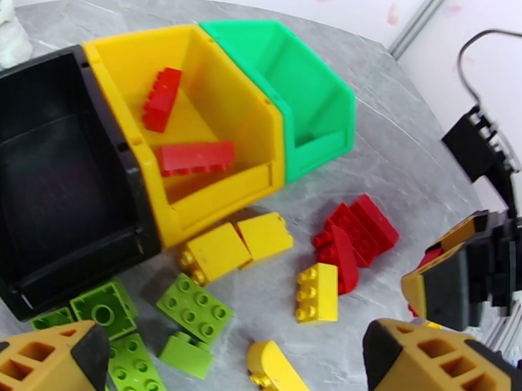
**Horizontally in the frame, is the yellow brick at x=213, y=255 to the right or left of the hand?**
left

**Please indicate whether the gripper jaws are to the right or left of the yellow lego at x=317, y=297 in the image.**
left

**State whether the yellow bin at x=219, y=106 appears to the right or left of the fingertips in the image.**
left

